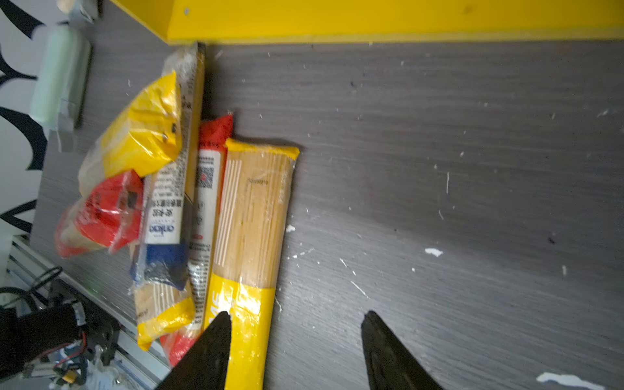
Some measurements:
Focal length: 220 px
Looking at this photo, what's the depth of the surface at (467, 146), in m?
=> About 0.184 m.
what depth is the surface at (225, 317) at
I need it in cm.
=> Looks like 8.7 cm.
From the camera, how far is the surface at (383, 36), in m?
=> I'd say 0.209 m.
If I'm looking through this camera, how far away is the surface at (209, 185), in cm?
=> It's 25.3 cm away.
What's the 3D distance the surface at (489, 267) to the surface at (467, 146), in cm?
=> It comes to 9.4 cm.
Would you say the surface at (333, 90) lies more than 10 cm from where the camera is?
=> Yep
